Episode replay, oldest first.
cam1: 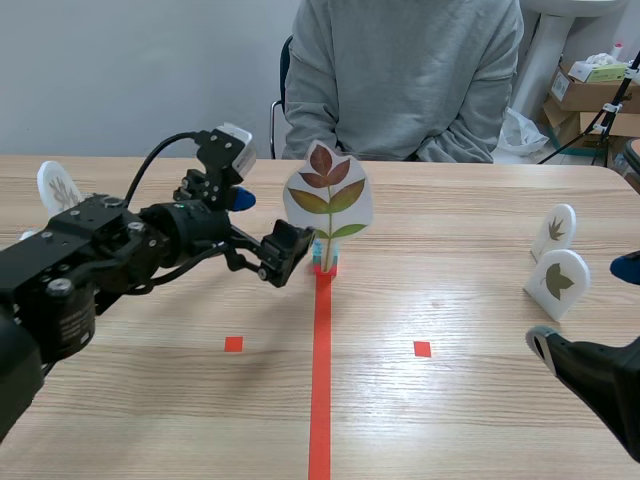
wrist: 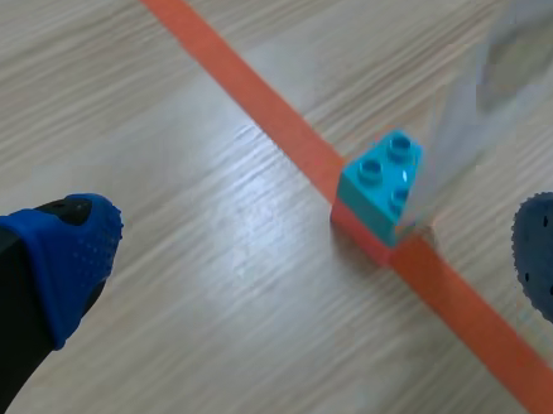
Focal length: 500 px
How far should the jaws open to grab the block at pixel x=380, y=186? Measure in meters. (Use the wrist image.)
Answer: ~0.026 m
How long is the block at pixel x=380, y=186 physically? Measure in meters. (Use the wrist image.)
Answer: ~0.037 m
